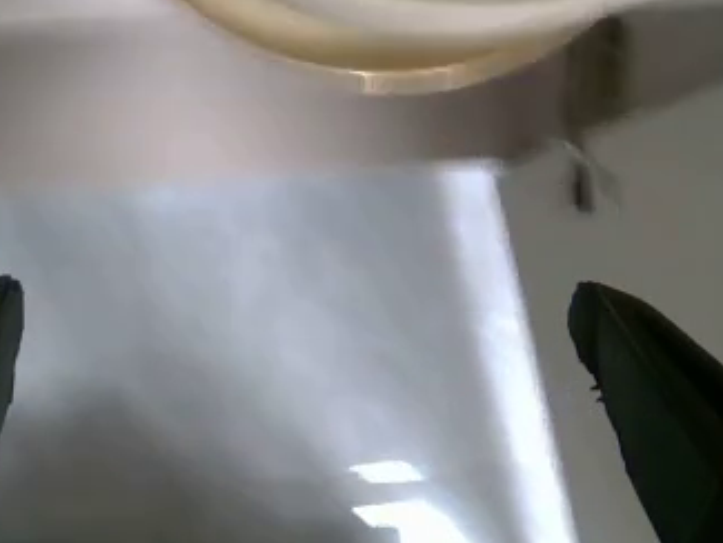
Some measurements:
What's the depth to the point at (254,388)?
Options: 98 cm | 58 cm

58 cm

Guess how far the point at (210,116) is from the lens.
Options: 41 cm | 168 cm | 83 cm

41 cm

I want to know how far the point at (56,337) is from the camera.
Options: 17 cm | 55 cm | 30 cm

55 cm

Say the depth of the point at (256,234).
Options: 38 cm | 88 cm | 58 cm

58 cm

